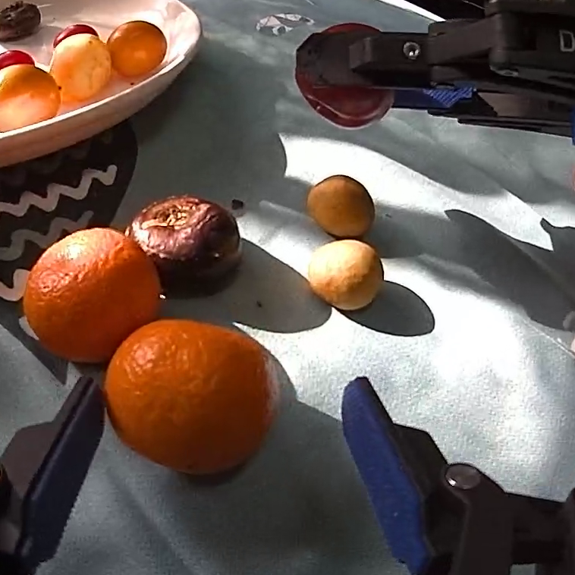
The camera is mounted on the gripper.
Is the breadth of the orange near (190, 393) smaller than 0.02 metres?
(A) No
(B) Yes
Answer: A
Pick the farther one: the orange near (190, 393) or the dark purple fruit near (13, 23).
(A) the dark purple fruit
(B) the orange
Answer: A
